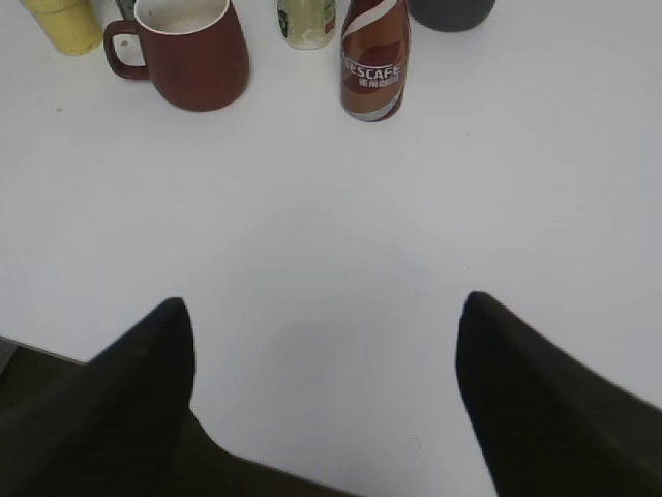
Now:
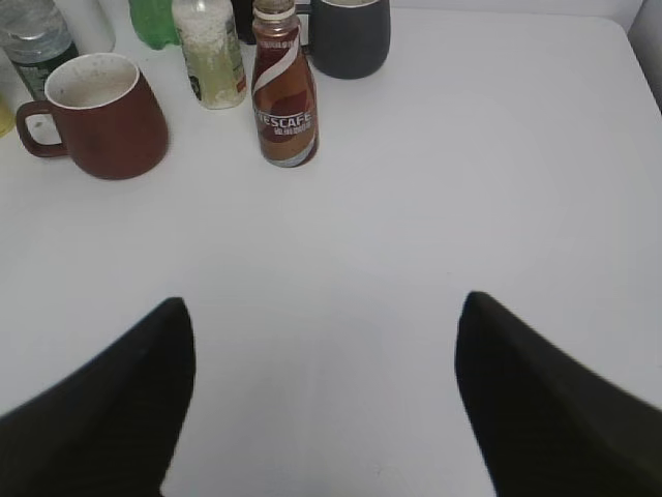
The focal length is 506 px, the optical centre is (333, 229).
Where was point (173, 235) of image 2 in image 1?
[242, 176]
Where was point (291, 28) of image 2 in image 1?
out of view
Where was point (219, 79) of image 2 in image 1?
[309, 17]
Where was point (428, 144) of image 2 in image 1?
[522, 115]
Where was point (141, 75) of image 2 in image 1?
[230, 4]
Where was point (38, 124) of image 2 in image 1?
[124, 43]
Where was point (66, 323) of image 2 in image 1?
[133, 248]
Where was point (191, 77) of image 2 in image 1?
[280, 11]
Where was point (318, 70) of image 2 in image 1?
[413, 18]
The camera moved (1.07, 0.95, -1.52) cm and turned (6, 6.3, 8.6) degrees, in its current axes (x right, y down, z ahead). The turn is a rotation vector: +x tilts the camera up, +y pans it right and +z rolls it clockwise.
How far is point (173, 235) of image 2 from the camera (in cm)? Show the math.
In image 1: (242, 176)
Lens distortion: small
Without the rotation = (242, 176) rotated by (-6, -6.3, -8.6) degrees = (181, 247)
Shift in y = 247 − 235 = 12 px
Pixels from centre = 247 − 229 = 18 px
Depth = (focal length × move down − pixels from centre × move ahead) ÷ shift = (506 × 0.95 − 18 × (-1.52)) ÷ 12 = (480.7 − (-27.36)) ÷ 12 = 508.06 ÷ 12 = 42.3 cm
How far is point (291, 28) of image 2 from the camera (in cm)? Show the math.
In image 1: out of view, so can't triangulate
Estimated depth ≈ 36.2 cm
